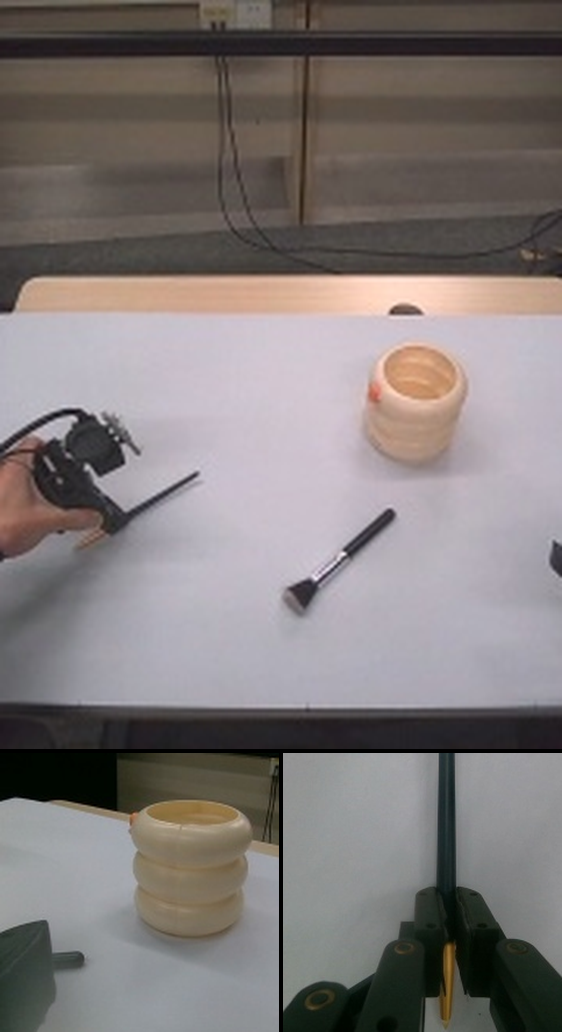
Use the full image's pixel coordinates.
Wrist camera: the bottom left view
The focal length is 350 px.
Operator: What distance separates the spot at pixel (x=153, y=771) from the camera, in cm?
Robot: 175.4 cm
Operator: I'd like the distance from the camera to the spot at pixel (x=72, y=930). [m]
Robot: 0.325 m
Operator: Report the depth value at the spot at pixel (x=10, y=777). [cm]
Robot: 113.2 cm
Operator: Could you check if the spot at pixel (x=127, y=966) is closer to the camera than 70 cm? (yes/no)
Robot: yes
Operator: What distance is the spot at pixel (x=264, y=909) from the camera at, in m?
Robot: 0.341 m
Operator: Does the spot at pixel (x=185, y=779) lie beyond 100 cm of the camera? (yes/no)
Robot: yes
